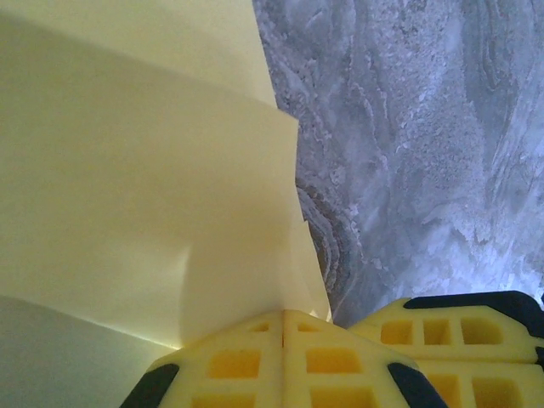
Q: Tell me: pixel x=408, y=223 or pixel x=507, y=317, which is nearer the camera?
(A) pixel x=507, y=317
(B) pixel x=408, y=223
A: (A) pixel x=507, y=317
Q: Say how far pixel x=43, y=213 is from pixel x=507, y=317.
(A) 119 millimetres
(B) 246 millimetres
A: (A) 119 millimetres
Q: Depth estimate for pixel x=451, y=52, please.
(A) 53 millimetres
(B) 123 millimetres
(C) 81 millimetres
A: (B) 123 millimetres
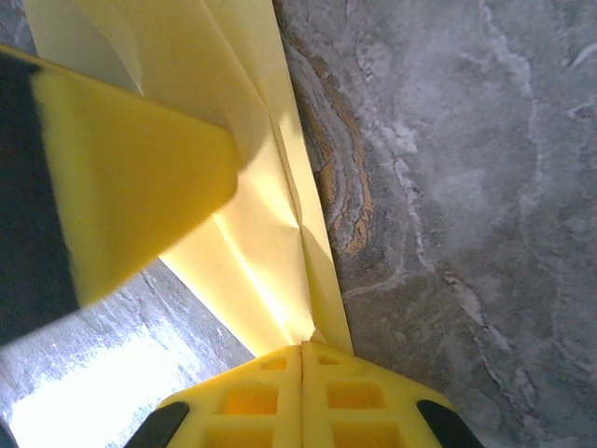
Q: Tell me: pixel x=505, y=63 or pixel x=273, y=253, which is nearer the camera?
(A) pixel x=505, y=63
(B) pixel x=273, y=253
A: (A) pixel x=505, y=63
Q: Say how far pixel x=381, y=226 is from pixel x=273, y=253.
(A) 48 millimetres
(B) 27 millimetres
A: (B) 27 millimetres
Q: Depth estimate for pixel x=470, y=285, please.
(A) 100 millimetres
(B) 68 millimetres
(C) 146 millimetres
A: (B) 68 millimetres
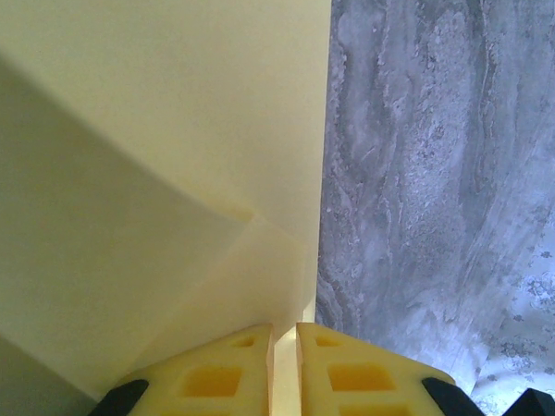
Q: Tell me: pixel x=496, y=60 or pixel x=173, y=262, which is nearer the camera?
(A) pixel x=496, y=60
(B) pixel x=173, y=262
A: (B) pixel x=173, y=262
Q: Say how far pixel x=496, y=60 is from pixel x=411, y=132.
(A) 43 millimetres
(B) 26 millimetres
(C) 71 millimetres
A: (C) 71 millimetres
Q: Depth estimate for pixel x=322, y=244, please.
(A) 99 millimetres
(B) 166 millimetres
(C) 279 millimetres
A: (A) 99 millimetres
